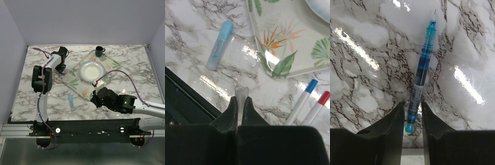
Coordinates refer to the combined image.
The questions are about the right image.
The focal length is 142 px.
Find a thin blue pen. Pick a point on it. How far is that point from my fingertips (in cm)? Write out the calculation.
Where the fingertips would meet: at (413, 105), depth ≈ 14.9 cm
Thin blue pen: at (423, 63), depth ≈ 12.4 cm
Ahead = object depth - fingertip depth = 12.4 - 14.9 = -2.5 cm
Right of the fingertips ≈ 1.0 cm
Down from the fingertips ≈ -4.1 cm
Total distance = sqrt(ahead^2 + right^2 + down^2) = sqrt((-2.5)^2 + 1.0^2 + (-4.1)^2) = 4.9 cm
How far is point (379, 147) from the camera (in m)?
0.060
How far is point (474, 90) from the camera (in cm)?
14.6
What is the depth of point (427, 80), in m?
0.141
